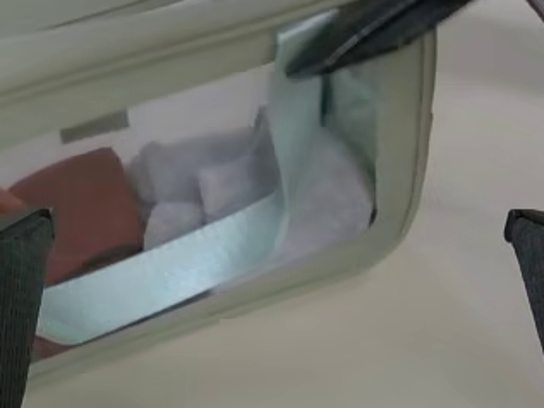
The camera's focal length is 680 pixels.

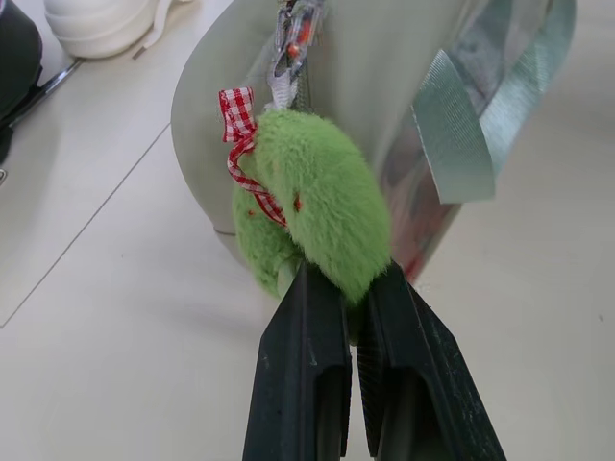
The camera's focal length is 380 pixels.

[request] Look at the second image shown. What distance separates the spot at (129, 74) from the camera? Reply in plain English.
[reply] Looks like 365 millimetres.
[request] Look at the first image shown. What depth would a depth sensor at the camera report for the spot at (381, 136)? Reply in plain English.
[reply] Maybe 277 millimetres.
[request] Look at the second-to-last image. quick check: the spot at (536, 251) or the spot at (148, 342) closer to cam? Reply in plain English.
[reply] That would be the spot at (536, 251).
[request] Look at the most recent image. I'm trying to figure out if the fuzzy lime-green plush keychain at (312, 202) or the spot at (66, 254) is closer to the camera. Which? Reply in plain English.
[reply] That's the fuzzy lime-green plush keychain at (312, 202).
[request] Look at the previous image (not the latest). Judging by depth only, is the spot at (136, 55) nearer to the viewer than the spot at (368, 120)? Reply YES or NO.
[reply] YES
